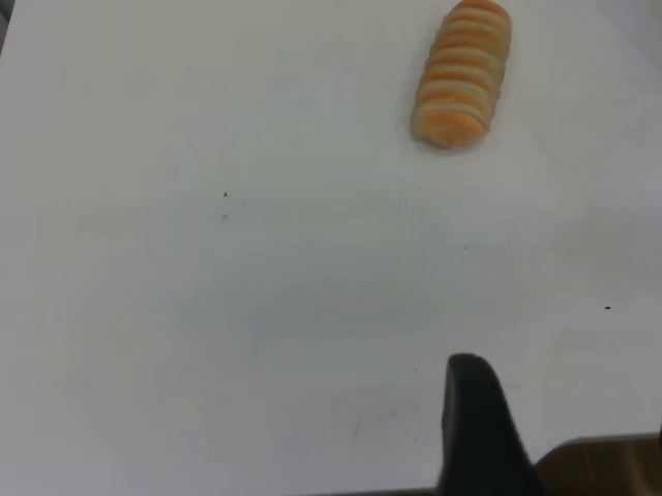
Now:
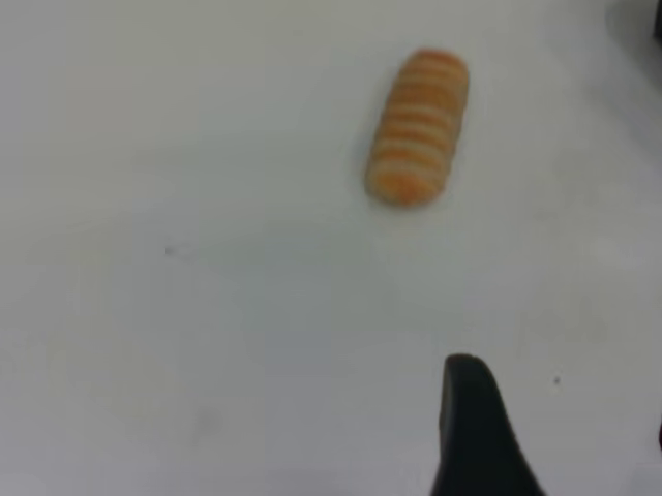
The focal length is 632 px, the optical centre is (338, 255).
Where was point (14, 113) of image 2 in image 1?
[83, 77]
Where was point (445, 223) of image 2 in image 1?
[492, 163]
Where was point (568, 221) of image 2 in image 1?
[616, 158]
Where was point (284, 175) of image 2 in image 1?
[334, 123]
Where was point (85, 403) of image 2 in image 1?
[151, 329]
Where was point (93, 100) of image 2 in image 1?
[154, 64]
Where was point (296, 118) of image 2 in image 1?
[344, 72]
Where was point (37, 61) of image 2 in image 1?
[103, 31]
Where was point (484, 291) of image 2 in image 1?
[533, 224]
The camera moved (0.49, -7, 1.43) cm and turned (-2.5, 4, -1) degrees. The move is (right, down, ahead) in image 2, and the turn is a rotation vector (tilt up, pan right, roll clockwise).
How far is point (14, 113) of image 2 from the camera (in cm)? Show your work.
In image 1: (83, 77)
Lens distortion: small
Without the rotation = (83, 77) rotated by (2.5, -4, 1) degrees = (30, 36)
Shift in y = 36 − 113 = -77 px
Pixels from centre = 36 − 255 = -219 px
Depth = (focal length × move down − pixels from centre × move ahead) / shift = (632 × (-7) − (-219) × 1.43) / (-77) = (-4424 − (-313.17)) / (-77) = -4110.83 / (-77) = 53.4 cm
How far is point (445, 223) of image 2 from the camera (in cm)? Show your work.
In image 1: (492, 163)
Lens distortion: small
Without the rotation = (492, 163) rotated by (2.5, -4, 1) degrees = (449, 138)
Shift in y = 138 − 223 = -85 px
Pixels from centre = 138 − 255 = -117 px
Depth = (focal length × move down − pixels from centre × move ahead) / shift = (632 × (-7) − (-117) × 1.43) / (-85) = (-4424 − (-167.31)) / (-85) = -4256.69 / (-85) = 50.1 cm
